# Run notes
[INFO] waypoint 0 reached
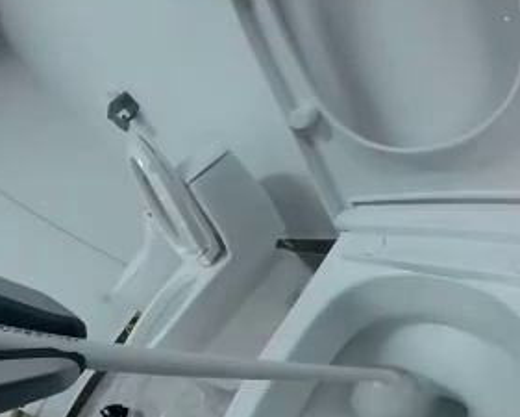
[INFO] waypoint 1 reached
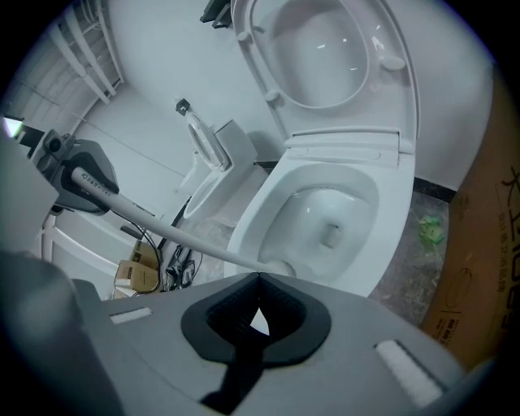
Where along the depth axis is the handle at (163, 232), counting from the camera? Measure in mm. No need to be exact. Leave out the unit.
136
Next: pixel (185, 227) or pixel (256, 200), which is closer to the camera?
pixel (256, 200)
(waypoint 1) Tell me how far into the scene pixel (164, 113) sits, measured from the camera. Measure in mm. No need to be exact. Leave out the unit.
1392
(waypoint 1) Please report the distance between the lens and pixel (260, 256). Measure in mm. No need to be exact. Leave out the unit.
354
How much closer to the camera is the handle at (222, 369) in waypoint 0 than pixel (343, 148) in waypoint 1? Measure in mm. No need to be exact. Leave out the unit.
48
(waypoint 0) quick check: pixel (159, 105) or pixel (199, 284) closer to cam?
pixel (199, 284)
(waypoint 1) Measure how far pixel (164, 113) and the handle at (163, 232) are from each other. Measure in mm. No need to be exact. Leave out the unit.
2505
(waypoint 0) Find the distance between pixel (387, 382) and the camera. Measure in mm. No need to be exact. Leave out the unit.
281
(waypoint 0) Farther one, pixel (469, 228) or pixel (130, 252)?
pixel (130, 252)
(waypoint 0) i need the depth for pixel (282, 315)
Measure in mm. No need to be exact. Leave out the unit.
972
